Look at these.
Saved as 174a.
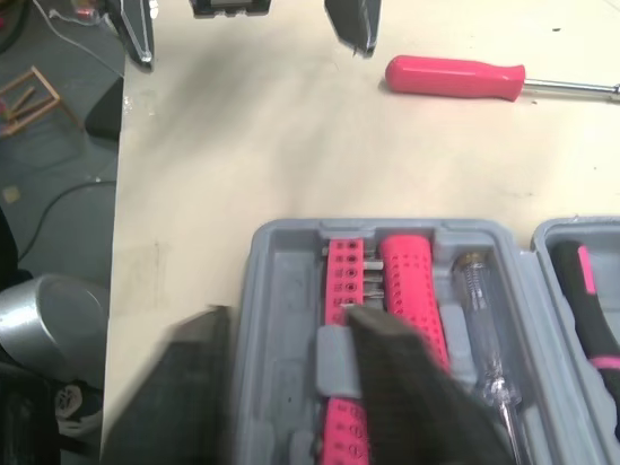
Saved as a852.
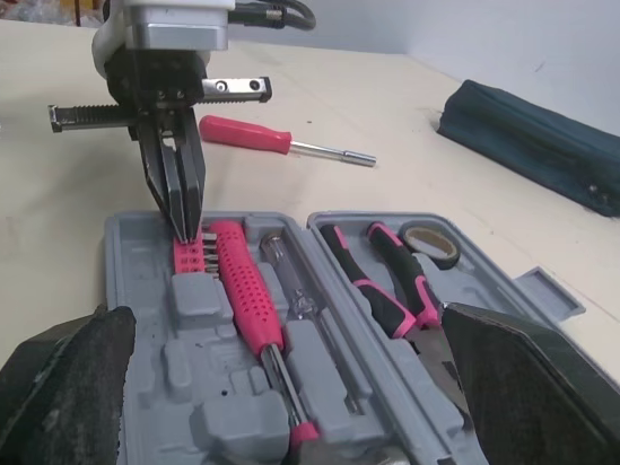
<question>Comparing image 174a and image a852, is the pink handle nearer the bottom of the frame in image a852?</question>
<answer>Yes.</answer>
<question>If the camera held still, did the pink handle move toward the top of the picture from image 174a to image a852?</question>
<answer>No.</answer>
